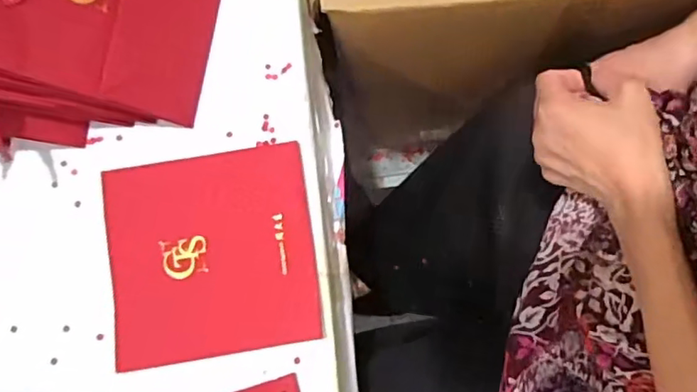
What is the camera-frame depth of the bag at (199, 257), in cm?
39.3
